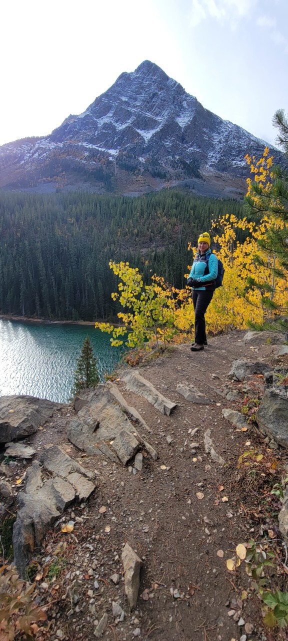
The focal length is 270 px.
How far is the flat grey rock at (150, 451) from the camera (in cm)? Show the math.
Opposite edges: (144, 440), (157, 459)
Real size ≈ 34.8 cm
Size in the image = √((157 − 144)² + (459 − 440)²) = 23 px
Depth = focal length × real size / size in the image = 270 × 34.8 / 23 = 408.5 cm
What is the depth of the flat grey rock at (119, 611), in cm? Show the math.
Opposite edges: (112, 602), (123, 619)
Real size ≈ 18.6 cm
Size in the image = √((123 − 112)² + (619 − 602)²) = 20 px
Depth = focal length × real size / size in the image = 270 × 18.6 / 20 = 251.1 cm
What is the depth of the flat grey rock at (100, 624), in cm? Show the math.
Opposite edges: (107, 614), (95, 636)
Real size ≈ 21.9 cm
Size in the image = √((107 − 95)² + (636 − 614)²) = 25 px
Depth = focal length × real size / size in the image = 270 × 21.9 / 25 = 236.5 cm
